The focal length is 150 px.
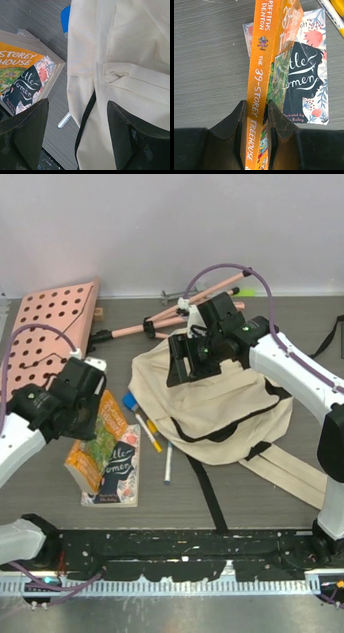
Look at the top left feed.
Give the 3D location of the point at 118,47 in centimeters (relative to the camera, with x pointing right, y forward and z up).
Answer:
(5.1, 23.8, 5.8)

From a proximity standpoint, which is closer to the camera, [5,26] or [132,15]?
[132,15]

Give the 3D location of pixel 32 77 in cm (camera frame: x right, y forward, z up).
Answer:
(-11.8, 33.5, 1.5)

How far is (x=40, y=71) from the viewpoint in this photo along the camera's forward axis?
32.0cm

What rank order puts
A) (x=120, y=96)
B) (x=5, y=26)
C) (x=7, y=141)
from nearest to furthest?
(x=7, y=141), (x=120, y=96), (x=5, y=26)

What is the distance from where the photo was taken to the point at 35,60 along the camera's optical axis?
295mm

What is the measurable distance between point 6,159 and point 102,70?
204 mm

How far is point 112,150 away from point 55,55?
0.214 meters

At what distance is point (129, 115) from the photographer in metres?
0.103

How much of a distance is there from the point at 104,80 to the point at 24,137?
0.182 meters

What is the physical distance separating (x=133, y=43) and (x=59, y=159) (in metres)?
0.345

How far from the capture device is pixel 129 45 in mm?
231

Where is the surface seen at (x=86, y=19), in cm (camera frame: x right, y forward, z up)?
(0.2, 24.5, 10.4)

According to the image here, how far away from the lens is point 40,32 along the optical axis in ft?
1.083

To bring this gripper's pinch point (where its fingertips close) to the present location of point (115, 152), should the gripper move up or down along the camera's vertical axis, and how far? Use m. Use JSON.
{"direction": "down", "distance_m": 0.033}

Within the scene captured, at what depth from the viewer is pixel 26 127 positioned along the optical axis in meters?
0.087

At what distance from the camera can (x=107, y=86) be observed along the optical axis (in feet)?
0.820

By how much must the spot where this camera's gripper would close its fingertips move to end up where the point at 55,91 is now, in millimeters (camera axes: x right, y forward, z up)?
(-62, 205, 2)

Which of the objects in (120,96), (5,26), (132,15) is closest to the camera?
(132,15)

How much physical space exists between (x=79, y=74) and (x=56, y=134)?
0.194 m

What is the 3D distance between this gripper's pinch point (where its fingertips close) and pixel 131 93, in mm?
122

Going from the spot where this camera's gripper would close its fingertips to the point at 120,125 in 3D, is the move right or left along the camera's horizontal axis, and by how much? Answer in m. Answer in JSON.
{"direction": "right", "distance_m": 0.031}

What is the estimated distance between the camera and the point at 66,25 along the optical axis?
275 mm

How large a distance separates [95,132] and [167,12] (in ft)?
0.662

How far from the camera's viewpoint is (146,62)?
223 millimetres

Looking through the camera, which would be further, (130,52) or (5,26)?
(5,26)

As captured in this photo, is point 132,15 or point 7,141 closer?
point 7,141
